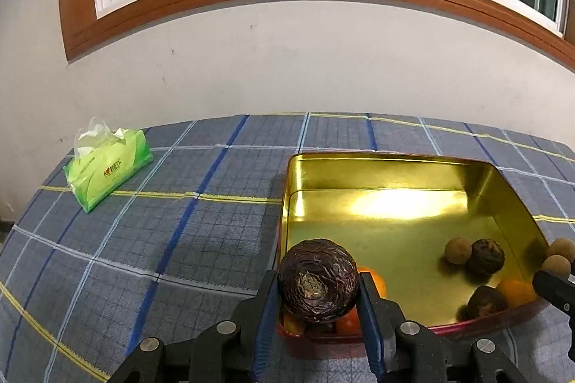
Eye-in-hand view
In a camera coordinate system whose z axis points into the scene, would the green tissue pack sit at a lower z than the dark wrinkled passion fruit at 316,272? no
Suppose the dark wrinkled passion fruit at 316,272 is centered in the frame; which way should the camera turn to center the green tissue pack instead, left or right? left
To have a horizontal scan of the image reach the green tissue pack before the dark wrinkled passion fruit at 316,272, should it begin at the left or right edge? left
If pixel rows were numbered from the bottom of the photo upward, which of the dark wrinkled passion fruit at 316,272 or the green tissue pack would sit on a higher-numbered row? the green tissue pack
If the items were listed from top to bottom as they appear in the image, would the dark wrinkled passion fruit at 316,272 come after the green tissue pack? yes
